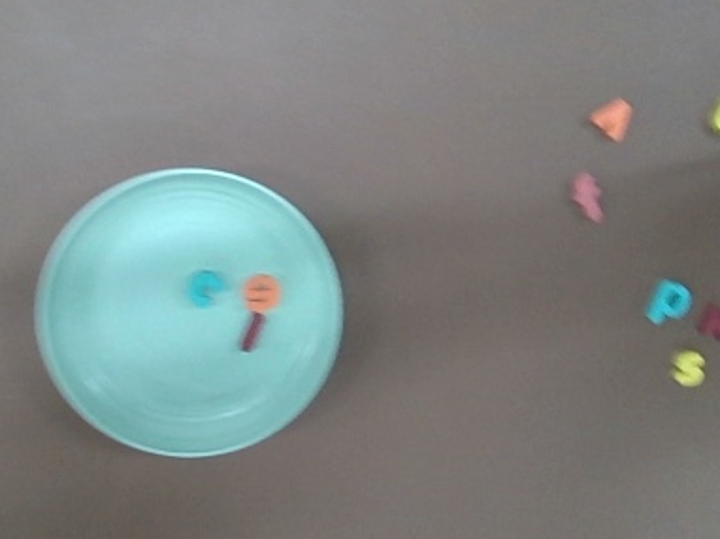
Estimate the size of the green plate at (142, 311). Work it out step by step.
Actual span ≈ 20.0 cm
Edges: (36, 312), (342, 312)
Span in pixels = 342 - 36 = 306 px
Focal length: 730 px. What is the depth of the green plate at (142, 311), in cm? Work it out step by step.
Depth = focal length · actual span / span in pixels = 730 · 20.0 / 306 = 47.7 cm
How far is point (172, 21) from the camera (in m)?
0.463
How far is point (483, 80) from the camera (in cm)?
49.0
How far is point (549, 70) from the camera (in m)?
0.493
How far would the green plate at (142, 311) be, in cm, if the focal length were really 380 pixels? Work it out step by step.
Depth = focal length · actual span / span in pixels = 380 · 20.0 / 306 = 24.8 cm
